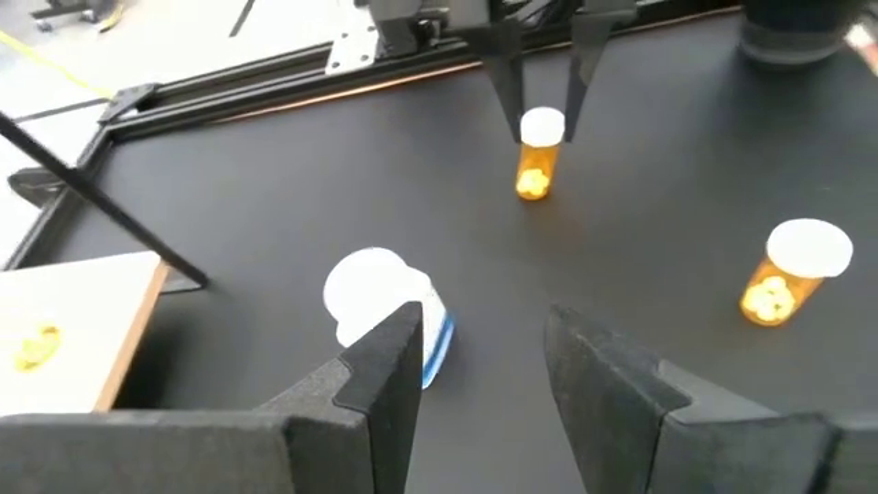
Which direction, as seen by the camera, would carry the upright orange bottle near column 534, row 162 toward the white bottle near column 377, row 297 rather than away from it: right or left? Left
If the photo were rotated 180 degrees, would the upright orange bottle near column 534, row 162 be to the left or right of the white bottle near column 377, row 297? Left
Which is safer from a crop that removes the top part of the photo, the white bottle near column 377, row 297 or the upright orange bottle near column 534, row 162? The white bottle
